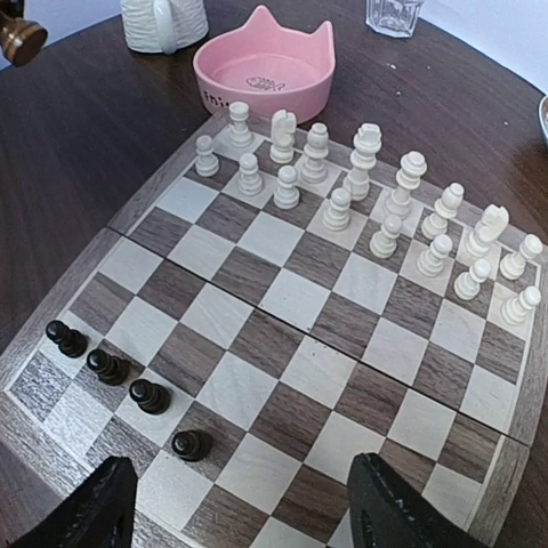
* **wrist cam up-down from the gripper axis to the white mug at pixel (x=158, y=25):** 0.181 m up
* **end effector tip to the dark pawn at pixel (x=153, y=399) distance:** 0.082 m
* **gripper line-up move for the pink cat-shaped bowl at pixel (x=272, y=67):** 0.033 m to the right and 0.132 m up
* **L/R offset from the gripper to the white mug at pixel (x=158, y=25):** 0.082 m to the left
* **fingertip-to-chessboard at pixel (x=311, y=351) distance:** 0.107 m
* **depth at the pink cat-shaped bowl at pixel (x=272, y=67):** 0.349 m
